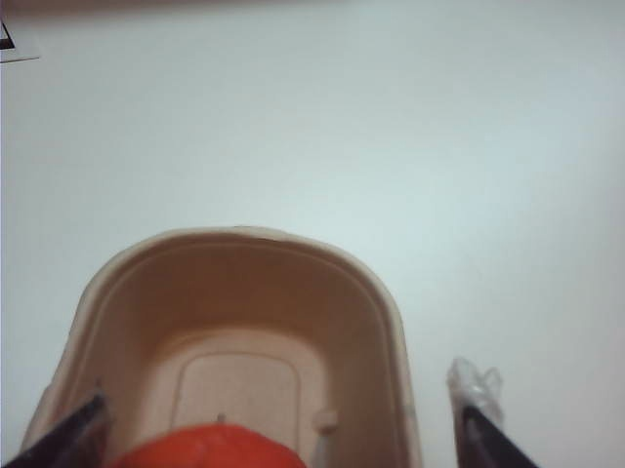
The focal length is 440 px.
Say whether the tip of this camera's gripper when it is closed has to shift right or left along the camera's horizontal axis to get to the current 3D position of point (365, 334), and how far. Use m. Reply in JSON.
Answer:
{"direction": "right", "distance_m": 0.027}

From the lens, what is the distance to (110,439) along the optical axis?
0.153 meters

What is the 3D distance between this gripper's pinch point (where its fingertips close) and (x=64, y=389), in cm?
7.3

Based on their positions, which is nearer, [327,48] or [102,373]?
[102,373]

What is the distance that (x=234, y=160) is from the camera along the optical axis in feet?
0.895

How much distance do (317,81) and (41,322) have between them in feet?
0.833

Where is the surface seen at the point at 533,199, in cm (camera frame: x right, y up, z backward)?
(14.7, 2.5, -30.7)

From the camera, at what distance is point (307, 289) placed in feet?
0.613

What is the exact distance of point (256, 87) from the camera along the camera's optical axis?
0.327m

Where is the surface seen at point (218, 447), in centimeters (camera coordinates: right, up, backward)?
(-2.5, -5.2, -10.8)

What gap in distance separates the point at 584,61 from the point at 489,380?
424 mm

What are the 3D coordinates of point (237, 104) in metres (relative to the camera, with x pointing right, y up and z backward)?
(-0.058, 0.091, -0.310)

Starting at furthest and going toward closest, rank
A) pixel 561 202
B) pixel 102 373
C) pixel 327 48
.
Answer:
pixel 327 48
pixel 561 202
pixel 102 373

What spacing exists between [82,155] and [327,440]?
201mm

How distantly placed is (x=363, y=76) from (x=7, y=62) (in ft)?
0.834

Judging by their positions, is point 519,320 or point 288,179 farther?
point 288,179

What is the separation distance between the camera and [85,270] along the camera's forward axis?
0.675ft

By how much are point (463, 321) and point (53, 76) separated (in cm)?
29.5

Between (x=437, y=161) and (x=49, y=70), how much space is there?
26.8 centimetres

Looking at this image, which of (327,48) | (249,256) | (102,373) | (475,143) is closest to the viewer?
(102,373)

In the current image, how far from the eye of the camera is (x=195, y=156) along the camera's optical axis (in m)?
0.269

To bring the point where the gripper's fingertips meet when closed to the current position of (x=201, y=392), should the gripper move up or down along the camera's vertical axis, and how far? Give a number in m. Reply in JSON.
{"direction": "down", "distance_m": 0.026}

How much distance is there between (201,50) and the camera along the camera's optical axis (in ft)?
1.130

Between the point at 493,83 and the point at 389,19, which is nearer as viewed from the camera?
the point at 493,83

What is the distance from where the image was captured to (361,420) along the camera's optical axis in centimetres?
16.3

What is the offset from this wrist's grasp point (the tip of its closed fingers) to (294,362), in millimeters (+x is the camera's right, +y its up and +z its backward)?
(-2, -18, -99)

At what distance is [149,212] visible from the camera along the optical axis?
0.235 metres
